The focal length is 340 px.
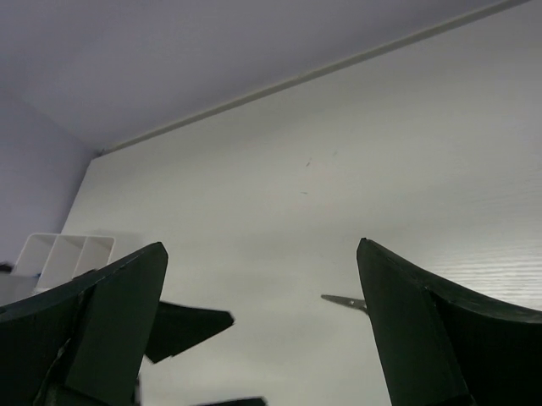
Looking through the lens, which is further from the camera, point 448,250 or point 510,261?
point 448,250

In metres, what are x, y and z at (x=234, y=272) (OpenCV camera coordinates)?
(-0.056, 0.098, 0.486)

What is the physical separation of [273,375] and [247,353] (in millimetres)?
45

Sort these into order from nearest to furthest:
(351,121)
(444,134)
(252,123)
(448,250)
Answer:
(448,250) → (444,134) → (351,121) → (252,123)

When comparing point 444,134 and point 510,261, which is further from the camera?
point 444,134

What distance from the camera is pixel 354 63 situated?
23.00 inches

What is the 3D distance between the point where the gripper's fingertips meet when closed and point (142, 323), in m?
0.056

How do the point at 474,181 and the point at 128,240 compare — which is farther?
the point at 128,240

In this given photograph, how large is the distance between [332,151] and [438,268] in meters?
0.226

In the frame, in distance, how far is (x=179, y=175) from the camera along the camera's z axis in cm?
66.5

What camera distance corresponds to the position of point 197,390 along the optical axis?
42.8 cm

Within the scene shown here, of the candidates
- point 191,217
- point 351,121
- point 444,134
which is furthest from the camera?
point 191,217

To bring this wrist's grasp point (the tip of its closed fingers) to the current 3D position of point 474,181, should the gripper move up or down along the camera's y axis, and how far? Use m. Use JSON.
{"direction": "up", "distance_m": 0.047}

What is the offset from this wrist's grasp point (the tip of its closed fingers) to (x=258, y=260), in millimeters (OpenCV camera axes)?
(-14, 58, 327)

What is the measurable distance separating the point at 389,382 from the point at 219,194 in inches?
19.40

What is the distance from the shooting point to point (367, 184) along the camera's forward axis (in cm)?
44.6

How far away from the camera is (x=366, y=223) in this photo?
42.1 centimetres

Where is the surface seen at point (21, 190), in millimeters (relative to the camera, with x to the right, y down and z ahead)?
(-570, -34, 752)

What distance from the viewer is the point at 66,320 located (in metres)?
0.078

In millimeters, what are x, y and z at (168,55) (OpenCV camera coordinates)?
(-202, -293, 649)

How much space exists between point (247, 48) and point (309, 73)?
4.97 inches

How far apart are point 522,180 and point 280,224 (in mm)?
293

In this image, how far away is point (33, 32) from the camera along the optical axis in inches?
24.55

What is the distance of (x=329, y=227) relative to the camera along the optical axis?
444 mm

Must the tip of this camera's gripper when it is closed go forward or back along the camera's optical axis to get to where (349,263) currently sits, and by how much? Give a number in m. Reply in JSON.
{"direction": "forward", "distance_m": 0.258}

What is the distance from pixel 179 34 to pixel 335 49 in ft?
0.940

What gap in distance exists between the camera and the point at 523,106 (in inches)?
15.42
